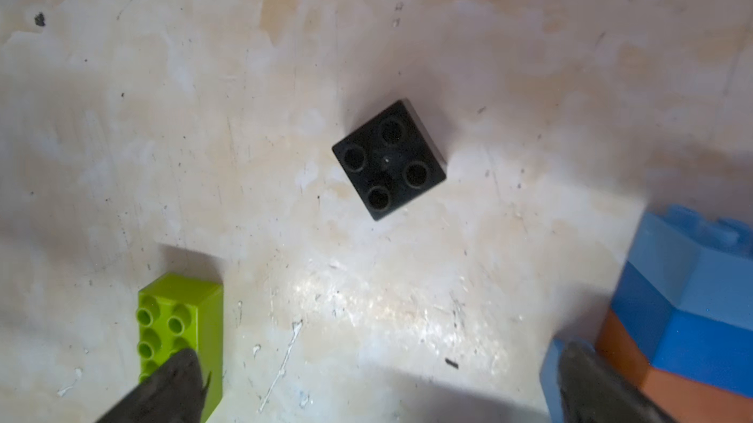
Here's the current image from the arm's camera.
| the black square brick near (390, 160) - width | 3.3 cm |
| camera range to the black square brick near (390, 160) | 13.1 cm |
